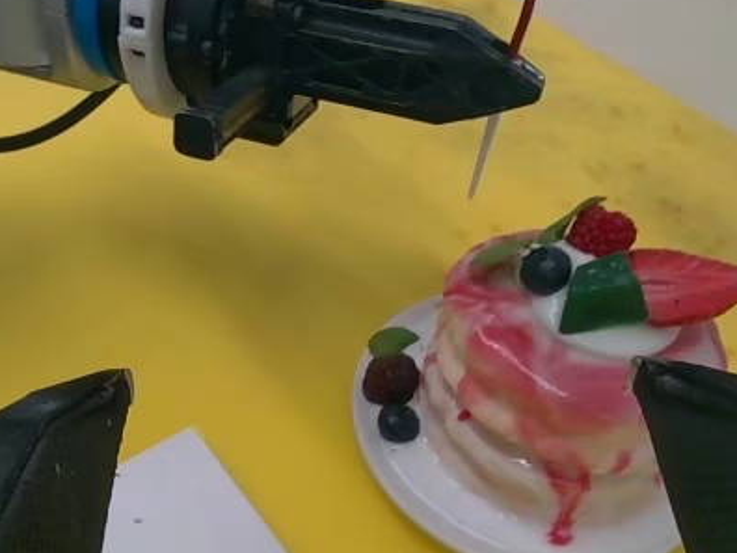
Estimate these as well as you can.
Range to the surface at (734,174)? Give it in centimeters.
40 cm.
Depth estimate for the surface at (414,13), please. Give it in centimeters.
21 cm.
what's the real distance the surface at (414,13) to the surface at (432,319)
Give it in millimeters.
111 mm.
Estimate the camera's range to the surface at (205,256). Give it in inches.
12 in.
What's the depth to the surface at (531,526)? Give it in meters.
0.22 m.
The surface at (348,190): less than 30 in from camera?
Yep.
